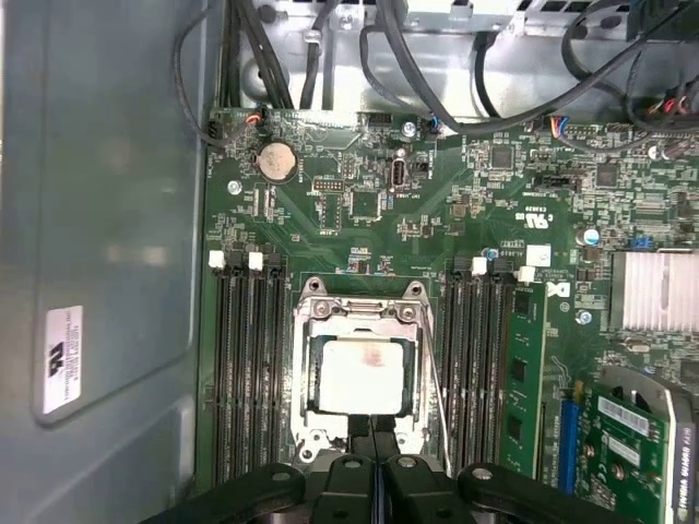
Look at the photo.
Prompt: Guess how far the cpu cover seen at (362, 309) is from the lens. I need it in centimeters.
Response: 23.2

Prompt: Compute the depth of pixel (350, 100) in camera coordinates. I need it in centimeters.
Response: 25.1

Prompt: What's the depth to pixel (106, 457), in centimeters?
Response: 15.7

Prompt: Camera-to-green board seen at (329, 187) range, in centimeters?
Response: 23.8

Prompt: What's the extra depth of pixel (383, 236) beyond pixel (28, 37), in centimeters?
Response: 13.1

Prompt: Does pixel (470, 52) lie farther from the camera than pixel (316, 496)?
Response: yes

